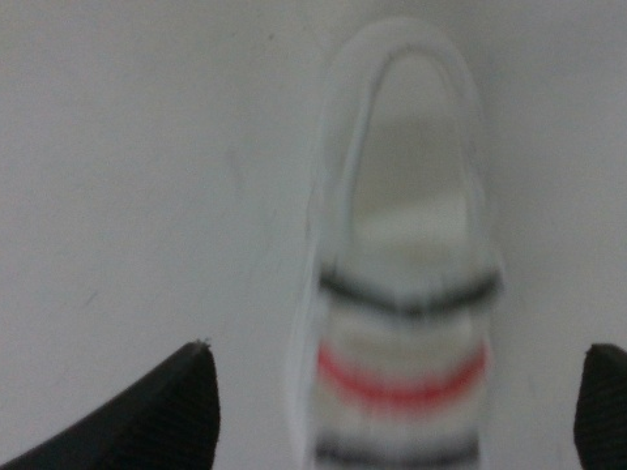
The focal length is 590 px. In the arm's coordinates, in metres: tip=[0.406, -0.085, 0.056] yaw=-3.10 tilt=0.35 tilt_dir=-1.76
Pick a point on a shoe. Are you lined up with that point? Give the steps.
Shoe: at (401, 300)
Spot straight below the gripper: (374, 358)
Error right in the image: about 0.008 m
Error up in the image: about 0.015 m
Image right, in the arm's axes = (cos(yaw), sin(yaw)) = (cos(-3.10), sin(-3.10)) = (-0.999, -0.042)
Image up, in the arm's axes = (-sin(yaw), cos(yaw)) = (0.042, -0.999)
Move = error right * image right + error up * image up = 0.008 * (-0.999, -0.042) + 0.015 * (0.042, -0.999) = (-0.007, -0.015) m
New position = tip + move = (0.406, -0.085) + (-0.007, -0.015) = (0.399, -0.100) m
Length of the move = sqrt((-0.007)^2 + (-0.015)^2) = 0.017 m
Lined up (within 0.02 m)? 0.017 < 0.02, so yes
